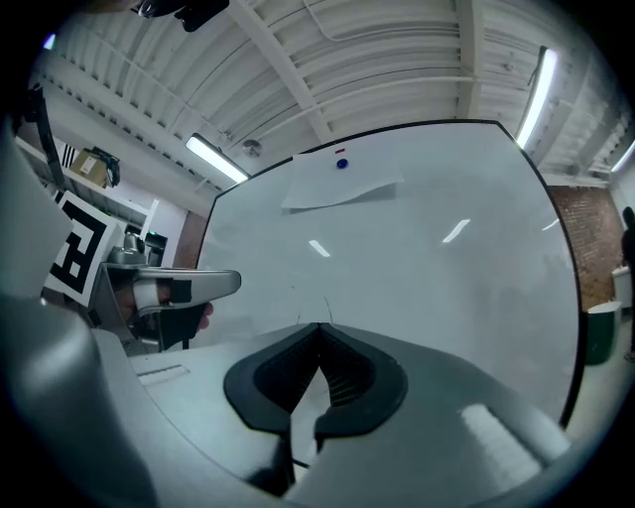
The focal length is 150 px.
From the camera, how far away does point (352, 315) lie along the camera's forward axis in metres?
0.248

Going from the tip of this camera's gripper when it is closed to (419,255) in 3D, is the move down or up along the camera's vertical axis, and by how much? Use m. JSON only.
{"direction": "up", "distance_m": 0.045}

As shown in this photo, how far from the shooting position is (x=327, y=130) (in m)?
1.304

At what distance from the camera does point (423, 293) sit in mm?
211

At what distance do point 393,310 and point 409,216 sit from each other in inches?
6.84

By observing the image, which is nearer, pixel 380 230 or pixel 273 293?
pixel 380 230

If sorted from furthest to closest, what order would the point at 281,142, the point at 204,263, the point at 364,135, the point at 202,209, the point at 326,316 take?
the point at 202,209
the point at 281,142
the point at 204,263
the point at 364,135
the point at 326,316

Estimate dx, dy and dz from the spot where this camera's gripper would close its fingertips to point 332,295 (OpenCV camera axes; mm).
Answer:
(36, 31, 168)

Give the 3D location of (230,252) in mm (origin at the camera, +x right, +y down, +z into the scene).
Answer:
(-282, 6, 448)

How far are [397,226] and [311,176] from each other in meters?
0.272

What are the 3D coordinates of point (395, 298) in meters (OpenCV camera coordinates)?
(0.130, 0.079, 0.228)

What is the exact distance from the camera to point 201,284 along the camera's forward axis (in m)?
0.106

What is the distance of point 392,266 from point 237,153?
7.083ft

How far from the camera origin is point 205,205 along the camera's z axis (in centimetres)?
200.6

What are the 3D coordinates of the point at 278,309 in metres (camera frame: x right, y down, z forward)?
(-0.086, 0.129, 0.313)

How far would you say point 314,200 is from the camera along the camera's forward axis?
1.190 feet

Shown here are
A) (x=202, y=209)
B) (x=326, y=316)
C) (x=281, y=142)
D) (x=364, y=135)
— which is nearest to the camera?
(x=326, y=316)

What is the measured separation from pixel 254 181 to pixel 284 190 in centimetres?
20.0

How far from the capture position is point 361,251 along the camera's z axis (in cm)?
27.7

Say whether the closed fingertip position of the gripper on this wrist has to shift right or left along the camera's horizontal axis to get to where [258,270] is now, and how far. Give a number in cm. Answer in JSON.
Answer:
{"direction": "left", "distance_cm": 14.5}

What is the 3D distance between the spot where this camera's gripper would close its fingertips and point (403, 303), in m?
0.189

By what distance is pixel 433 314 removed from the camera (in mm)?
194

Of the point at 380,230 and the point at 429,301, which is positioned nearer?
the point at 429,301

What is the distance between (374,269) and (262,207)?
0.373 metres

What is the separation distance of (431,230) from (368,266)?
0.134 meters

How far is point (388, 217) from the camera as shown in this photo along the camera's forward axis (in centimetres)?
27.3

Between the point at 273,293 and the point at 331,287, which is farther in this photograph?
the point at 273,293
